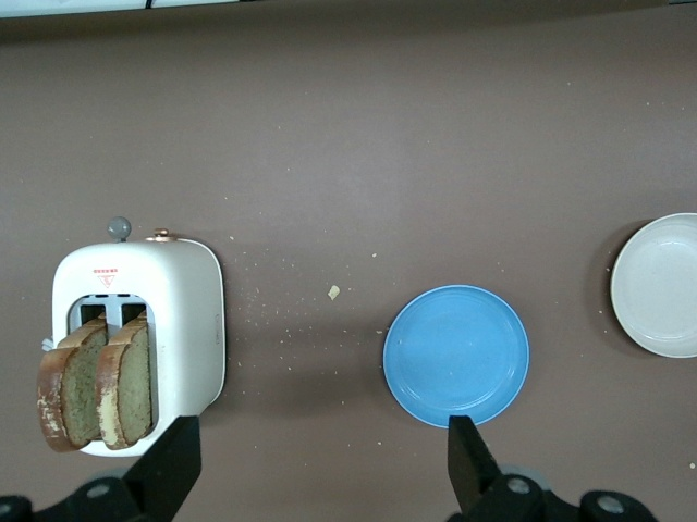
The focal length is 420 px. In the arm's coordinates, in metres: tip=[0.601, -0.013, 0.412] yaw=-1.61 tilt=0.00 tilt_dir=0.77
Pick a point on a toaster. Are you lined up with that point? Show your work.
Toaster: at (166, 276)
Where the gripper would land: (345, 284)
Gap right in the image ≈ -0.178 m
Gap up in the image ≈ 0.032 m
Image right, in the arm's axes = (cos(yaw), sin(yaw)) = (cos(-1.61), sin(-1.61)) = (-0.039, -0.999)
Image up, in the arm's axes = (-sin(yaw), cos(yaw)) = (0.999, -0.039)
Move = gap right * image right + gap up * image up = -0.178 * (-0.039, -0.999) + 0.032 * (0.999, -0.039) = (0.039, 0.177) m
Goal = tip + move = (0.601, -0.013) + (0.039, 0.177) = (0.640, 0.164) m
Length of the move = sqrt(0.039^2 + 0.177^2) = 0.181 m
Lined up (within 0.02 m)? 0.181 >= 0.02, so no
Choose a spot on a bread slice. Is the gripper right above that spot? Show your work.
Bread slice: at (66, 405)
Where the gripper would land: (345, 284)
Gap right in the image ≈ -0.238 m
Gap up in the image ≈ -0.071 m
Image right, in the arm's axes = (cos(yaw), sin(yaw)) = (cos(-1.61), sin(-1.61)) = (-0.039, -0.999)
Image up, in the arm's axes = (-sin(yaw), cos(yaw)) = (0.999, -0.039)
Move = gap right * image right + gap up * image up = -0.238 * (-0.039, -0.999) + (-0.071) * (0.999, -0.039) = (-0.062, 0.241) m
Goal = tip + move = (0.601, -0.013) + (-0.062, 0.241) = (0.539, 0.228) m
Length of the move = sqrt((-0.062)^2 + 0.241^2) = 0.249 m
Lined up (within 0.02 m)? 0.249 >= 0.02, so no
